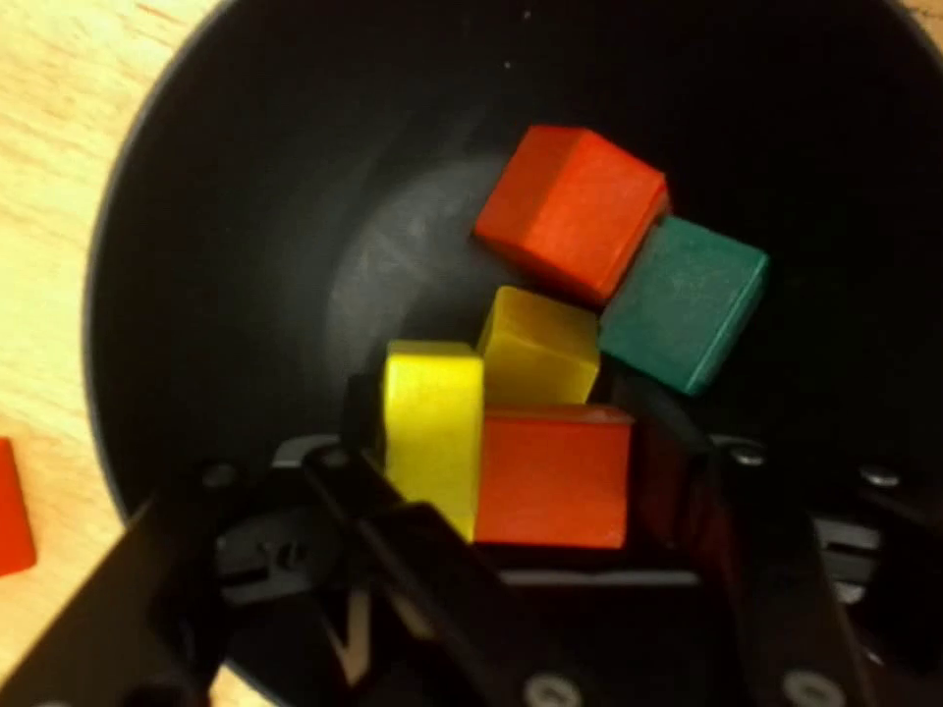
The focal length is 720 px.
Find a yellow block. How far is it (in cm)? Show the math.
Location: (434, 433)
Opposite edges: (384, 438), (480, 442)
Apparent span = √((480 − 384)² + (442 − 438)²) = 96 px
Actual span ≈ 1.9 cm
Distance = focal length × actual span / apparent span = 720 × 1.9 / 96 = 14.2 cm
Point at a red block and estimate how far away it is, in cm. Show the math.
Location: (554, 478)
Opposite edges: (479, 471), (628, 479)
Apparent span = √((628 − 479)² + (479 − 471)²) = 149 px
Actual span ≈ 3.1 cm
Distance = focal length × actual span / apparent span = 720 × 3.1 / 149 = 15.0 cm
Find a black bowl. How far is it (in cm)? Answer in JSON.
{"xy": [217, 245], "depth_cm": 16.4}
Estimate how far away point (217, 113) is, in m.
0.145
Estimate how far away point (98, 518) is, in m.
0.209
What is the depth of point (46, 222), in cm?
19.7
